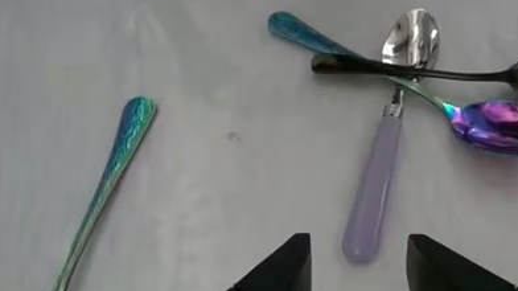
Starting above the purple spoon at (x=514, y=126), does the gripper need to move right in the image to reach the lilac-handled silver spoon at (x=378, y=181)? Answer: No.
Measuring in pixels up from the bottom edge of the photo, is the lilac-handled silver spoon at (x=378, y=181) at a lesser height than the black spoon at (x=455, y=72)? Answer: Yes.
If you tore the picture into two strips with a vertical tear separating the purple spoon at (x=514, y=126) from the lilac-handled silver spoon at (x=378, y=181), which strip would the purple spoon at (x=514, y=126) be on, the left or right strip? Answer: Right.
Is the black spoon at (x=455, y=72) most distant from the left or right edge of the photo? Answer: Left.
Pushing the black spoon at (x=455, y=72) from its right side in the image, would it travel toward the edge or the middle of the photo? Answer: The middle.
